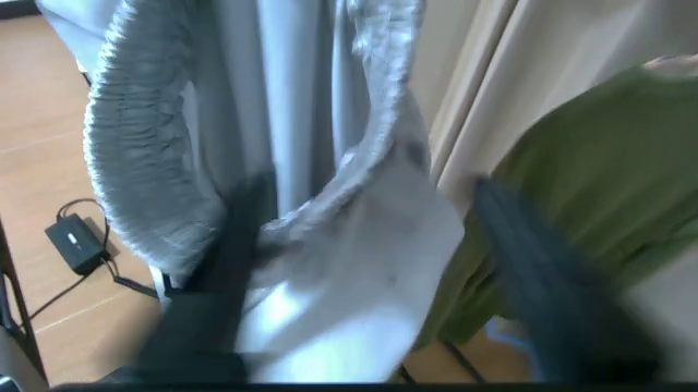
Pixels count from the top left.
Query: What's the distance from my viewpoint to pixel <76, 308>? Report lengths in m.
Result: Around 1.016 m.
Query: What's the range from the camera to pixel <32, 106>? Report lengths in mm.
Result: Around 1497 mm.
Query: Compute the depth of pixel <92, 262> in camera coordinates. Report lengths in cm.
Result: Around 107.4 cm.
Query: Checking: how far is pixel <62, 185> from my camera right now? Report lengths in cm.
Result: Around 126.8 cm.
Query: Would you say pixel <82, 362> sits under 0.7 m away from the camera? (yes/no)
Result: No.
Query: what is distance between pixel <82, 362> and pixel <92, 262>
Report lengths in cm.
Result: Around 28.5 cm.
